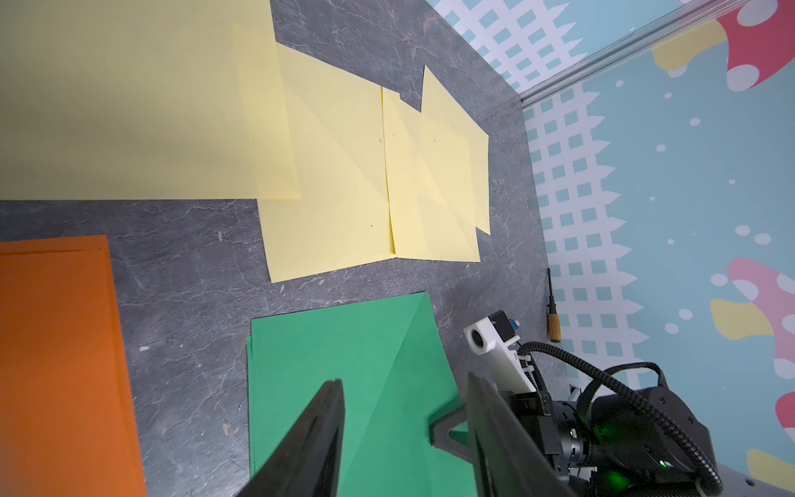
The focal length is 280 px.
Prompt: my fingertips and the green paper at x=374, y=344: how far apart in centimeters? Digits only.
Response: 17.2

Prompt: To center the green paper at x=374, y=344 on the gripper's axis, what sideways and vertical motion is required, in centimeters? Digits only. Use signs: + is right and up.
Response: (-2.6, -11.0)

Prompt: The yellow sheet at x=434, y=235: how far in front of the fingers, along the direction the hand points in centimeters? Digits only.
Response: 26.0

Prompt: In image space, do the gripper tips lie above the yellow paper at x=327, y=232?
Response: no

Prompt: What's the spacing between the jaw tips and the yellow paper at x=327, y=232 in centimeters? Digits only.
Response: 17.2

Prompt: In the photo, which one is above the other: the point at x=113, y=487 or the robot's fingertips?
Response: the robot's fingertips

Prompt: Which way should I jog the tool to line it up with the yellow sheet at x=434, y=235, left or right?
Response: right

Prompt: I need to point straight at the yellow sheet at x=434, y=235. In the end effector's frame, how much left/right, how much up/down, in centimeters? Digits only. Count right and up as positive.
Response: (4.3, -6.7)

